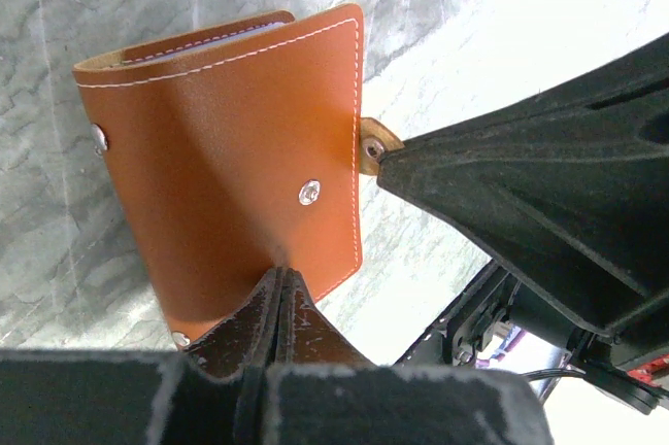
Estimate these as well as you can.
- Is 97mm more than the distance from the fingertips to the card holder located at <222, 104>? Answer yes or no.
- Yes
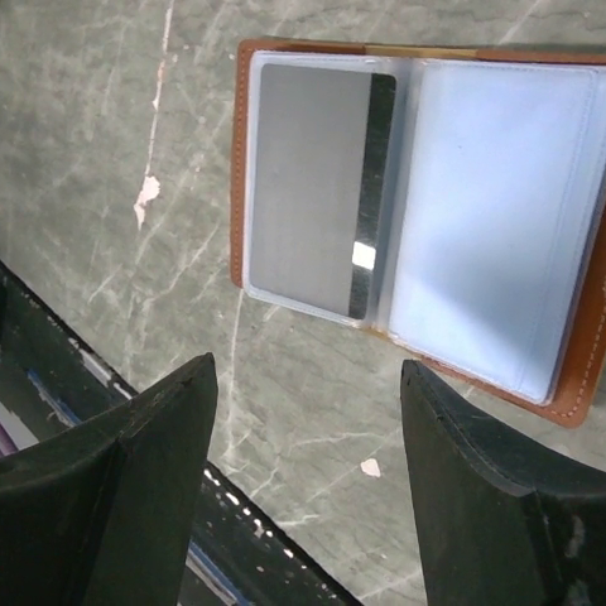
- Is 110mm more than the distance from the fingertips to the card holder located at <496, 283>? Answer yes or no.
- Yes
